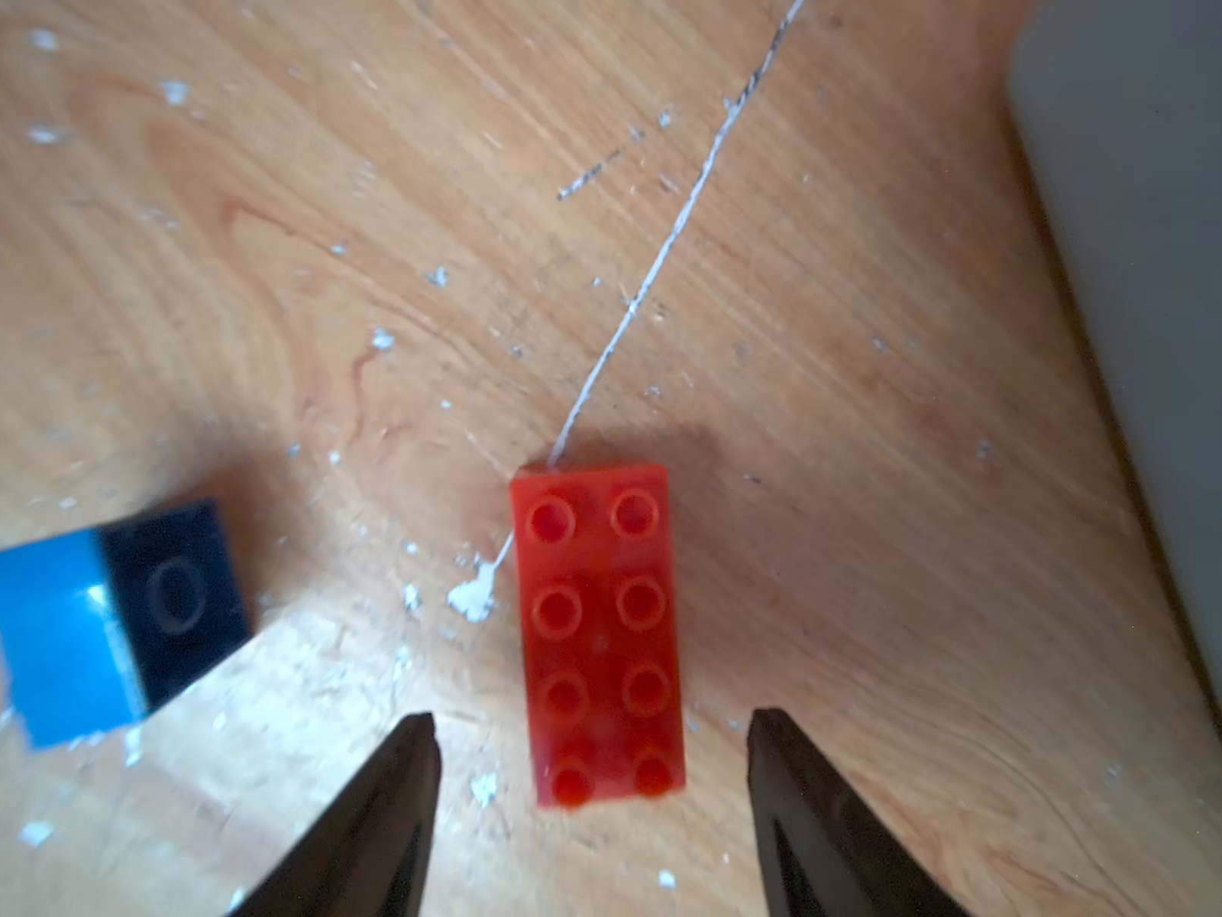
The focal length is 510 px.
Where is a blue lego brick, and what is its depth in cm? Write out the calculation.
Location: (112, 606)
Edges: (91, 530), (142, 718)
Size in the image = √((142 − 91)² + (718 − 530)²) = 195 px
Physical size ≈ 3.1 cm
Depth = focal length × physical size ÷ size in the image = 510 × 3.1 ÷ 195 = 8.1 cm
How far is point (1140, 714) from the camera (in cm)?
13.6
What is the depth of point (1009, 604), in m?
0.131
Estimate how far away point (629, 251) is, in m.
0.119
